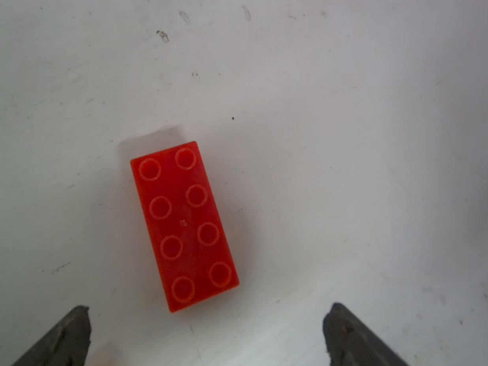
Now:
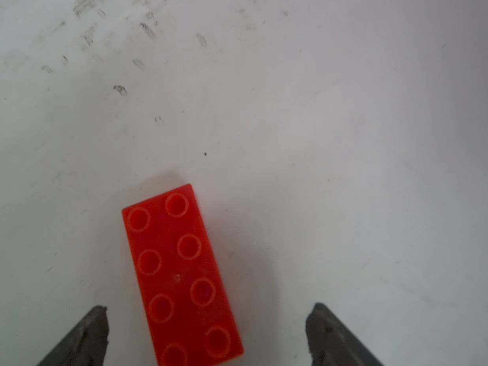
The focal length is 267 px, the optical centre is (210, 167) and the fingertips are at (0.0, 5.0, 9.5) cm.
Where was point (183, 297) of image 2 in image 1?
[191, 237]
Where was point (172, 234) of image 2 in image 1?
[182, 183]
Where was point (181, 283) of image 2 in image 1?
[189, 226]
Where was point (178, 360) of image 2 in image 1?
[186, 289]
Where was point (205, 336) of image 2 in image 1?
[209, 270]
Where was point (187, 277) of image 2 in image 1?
[194, 221]
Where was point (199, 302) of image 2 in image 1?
[205, 241]
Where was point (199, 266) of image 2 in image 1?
[205, 212]
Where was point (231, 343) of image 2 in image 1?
[231, 275]
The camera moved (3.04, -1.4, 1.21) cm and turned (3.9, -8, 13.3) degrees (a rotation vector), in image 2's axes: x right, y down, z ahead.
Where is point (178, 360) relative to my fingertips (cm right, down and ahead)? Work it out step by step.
Same point in image 1: (186, 289)
Lens distortion: small
Corrected for the turn = (186, 289) rotated by (-3.9, 8, -13.3) degrees = (255, 310)
Parallax in x = 255 - 178 = 77 px
Pixels from centre = 255 - 210 = 45 px
Depth = (focal length · move right - pixels from centre · move ahead) / parallax = (267 · 3.04 - 45 · 1.21) / 77 = (811.68 - 54.45) / 77 = 757.23 / 77 = 9.8 cm
Right of the camera ≈ -1.2 cm
Down from the camera ≈ 6.7 cm
From the fingertips = (right, down, depth) - fingertips = (-1.2, 6.7, 9.8) - (0.0, 5.0, 9.5) = (-1.2, 1.7, 0.3) cm
Would closing now pinch that exact spot? maybe
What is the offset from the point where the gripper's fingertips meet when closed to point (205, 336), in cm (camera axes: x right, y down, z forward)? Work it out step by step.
Same point in image 1: (209, 270)
Lens distortion: small
Corrected for the turn = (209, 270) rotated by (-3.9, 8, -13.3) degrees = (274, 286)
Parallax in x = 274 - 205 = 69 px
Pixels from centre = 274 - 210 = 64 px
Depth = (focal length · move right - pixels from centre · move ahead) / parallax = (267 · 3.04 - 64 · 1.21) / 69 = (811.68 - 77.44) / 69 = 734.24 / 69 = 10.6 cm
Right of the camera ≈ -0.2 cm
Down from the camera ≈ 6.3 cm
From the fingertips = (right, down, depth) - fingertips = (-0.2, 6.3, 10.6) - (0.0, 5.0, 9.5) = (-0.2, 1.3, 1.1) cm
Would closing now pinch that exact spot? maybe
